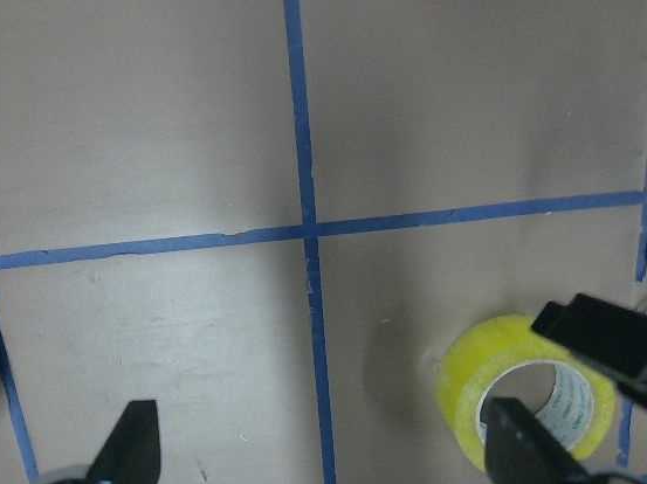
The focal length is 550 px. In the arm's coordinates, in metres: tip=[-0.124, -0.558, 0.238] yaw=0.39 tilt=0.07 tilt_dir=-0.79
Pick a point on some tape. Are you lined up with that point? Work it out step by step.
Tape: pixel (500, 345)
Where the gripper would land: (296, 243)
Error right in the image ~ 0.136 m
Error up in the image ~ -0.066 m
Image right, in the arm's axes = (cos(yaw), sin(yaw)) = (cos(0.39), sin(0.39)) = (0.925, 0.380)
Image up, in the arm's axes = (-sin(yaw), cos(yaw)) = (-0.380, 0.925)
Move = error right * image right + error up * image up = 0.136 * (0.925, 0.380) + (-0.066) * (-0.380, 0.925) = (0.151, -0.009) m
Goal = tip + move = (-0.124, -0.558) + (0.151, -0.009) = (0.027, -0.567) m
Length of the move = sqrt(0.151**2 + (-0.009)**2) = 0.151 m
Lined up (within 0.02 m)? 0.151 >= 0.02, so no
